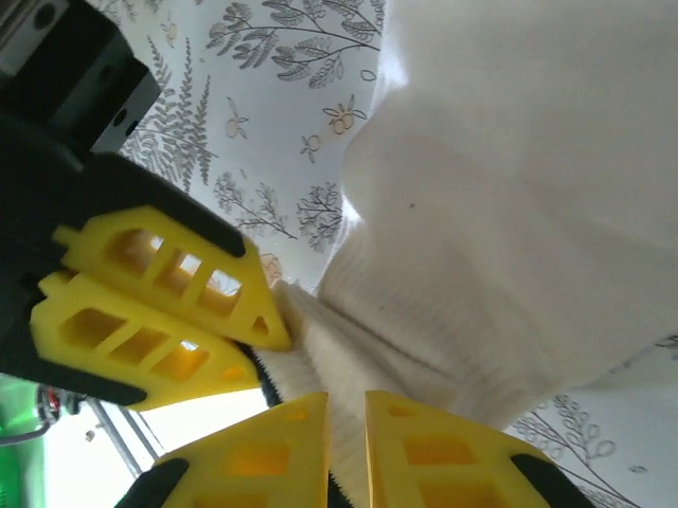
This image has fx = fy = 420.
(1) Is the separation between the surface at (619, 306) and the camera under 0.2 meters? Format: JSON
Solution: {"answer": true}
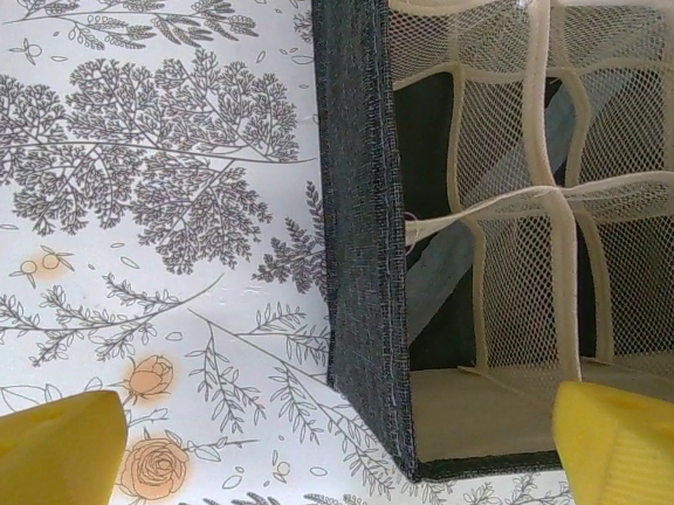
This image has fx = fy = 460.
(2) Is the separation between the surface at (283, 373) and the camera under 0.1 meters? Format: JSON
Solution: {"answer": false}
